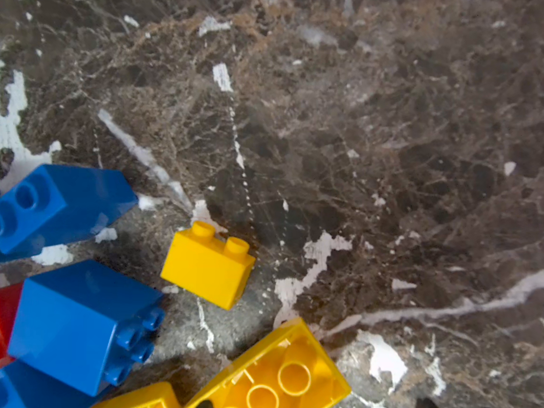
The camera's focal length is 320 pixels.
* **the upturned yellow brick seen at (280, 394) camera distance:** 12.5cm
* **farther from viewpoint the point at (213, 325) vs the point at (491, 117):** The point at (213, 325)
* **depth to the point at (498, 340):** 12.1cm
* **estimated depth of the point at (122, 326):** 12.9cm
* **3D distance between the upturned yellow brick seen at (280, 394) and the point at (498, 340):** 9.4cm
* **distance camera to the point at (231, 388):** 12.8cm
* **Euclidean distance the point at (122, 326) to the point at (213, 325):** 3.8cm
